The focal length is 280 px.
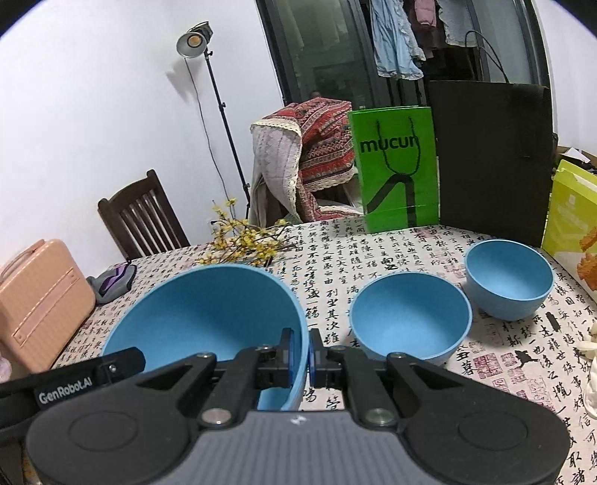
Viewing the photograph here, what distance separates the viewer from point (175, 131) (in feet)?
4.622

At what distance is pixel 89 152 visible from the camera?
787 mm

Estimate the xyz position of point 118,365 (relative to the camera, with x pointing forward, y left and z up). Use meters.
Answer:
(0.123, 0.100, -0.053)

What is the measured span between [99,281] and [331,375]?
0.838m

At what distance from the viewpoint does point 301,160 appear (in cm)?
109.9

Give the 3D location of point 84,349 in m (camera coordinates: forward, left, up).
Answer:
(0.493, 0.510, -0.190)

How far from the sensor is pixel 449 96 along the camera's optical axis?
16.28 inches

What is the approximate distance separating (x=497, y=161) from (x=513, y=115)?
107 millimetres

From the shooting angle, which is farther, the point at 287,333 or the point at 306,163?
the point at 306,163

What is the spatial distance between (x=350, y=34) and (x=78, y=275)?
6.993 ft

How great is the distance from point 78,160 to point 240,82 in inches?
48.03

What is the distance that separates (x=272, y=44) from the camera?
1.470m

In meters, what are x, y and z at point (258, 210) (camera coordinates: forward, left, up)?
(1.370, 0.210, 0.297)

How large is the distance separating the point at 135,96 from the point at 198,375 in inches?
61.47

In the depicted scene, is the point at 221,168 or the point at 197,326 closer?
the point at 197,326

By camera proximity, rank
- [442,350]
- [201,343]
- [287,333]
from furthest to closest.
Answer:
[442,350] → [201,343] → [287,333]

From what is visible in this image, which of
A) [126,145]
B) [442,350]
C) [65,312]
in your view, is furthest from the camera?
[126,145]

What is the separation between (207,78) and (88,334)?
1658 mm

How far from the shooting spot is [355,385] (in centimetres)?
7.2

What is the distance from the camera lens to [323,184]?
3.700ft

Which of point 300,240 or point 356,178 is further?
point 356,178

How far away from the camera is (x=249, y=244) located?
0.601 metres

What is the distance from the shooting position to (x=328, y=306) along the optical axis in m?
0.460
